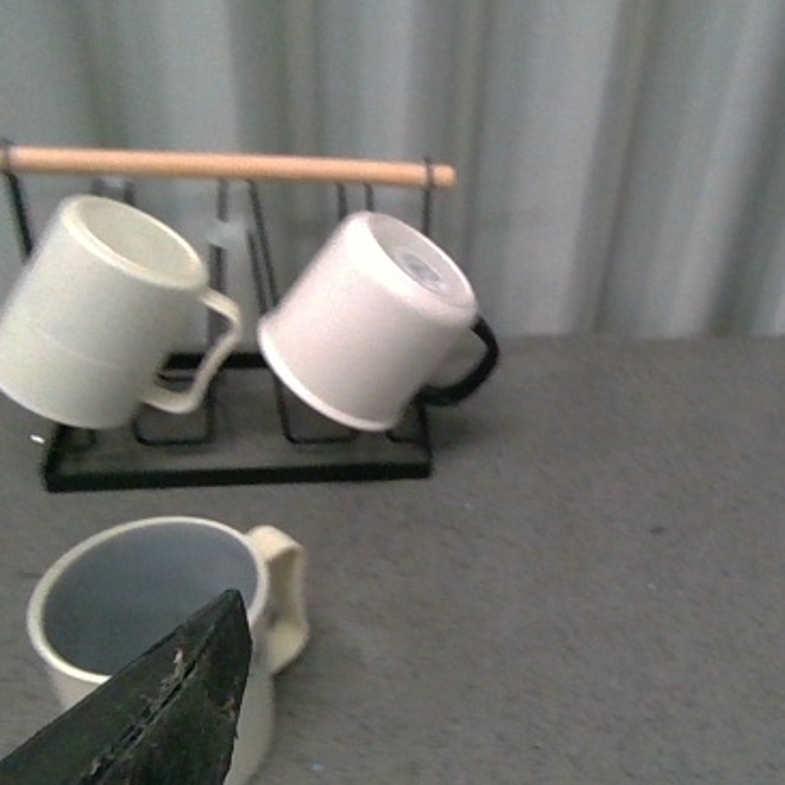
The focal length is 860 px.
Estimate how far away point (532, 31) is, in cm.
59.6
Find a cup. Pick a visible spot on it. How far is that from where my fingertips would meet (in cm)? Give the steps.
Where the fingertips would meet: pixel (583, 611), depth ≈ 10.0 cm
Cup: pixel (97, 307), depth ≈ 41.4 cm
Ahead = object depth - fingertip depth = 41.4 - 10.0 = 31.4 cm
Right of the fingertips ≈ -21.2 cm
Down from the fingertips ≈ -7.7 cm
Straight-line distance = sqrt(ahead^2 + right^2 + down^2) = sqrt(31.4^2 + (-21.2)^2 + (-7.7)^2) = 38.7 cm
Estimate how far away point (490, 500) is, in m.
0.530
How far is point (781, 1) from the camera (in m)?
0.592
